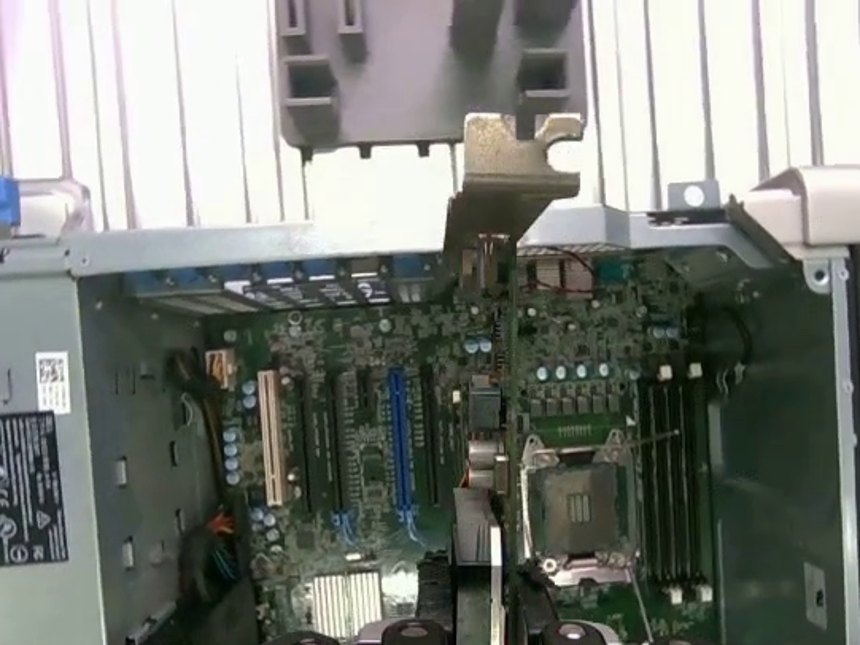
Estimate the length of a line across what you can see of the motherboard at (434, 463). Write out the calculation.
Physical size ~ 31.6 cm
Opposite edges: (226, 483), (704, 439)
Apparent size = sqrt((704 - 226)**2 + (483 - 439)**2) = 480 px
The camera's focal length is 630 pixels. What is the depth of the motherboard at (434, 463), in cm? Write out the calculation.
Distance from the camera = focal length * physical size / apparent size = 630 * 31.6 / 480 = 41.5 cm
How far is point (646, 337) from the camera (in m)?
0.418
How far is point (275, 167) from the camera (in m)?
0.424
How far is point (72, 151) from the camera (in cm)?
41.8
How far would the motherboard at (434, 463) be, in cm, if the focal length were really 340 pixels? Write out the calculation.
Distance from the camera = focal length * physical size / apparent size = 340 * 31.6 / 480 = 22.4 cm
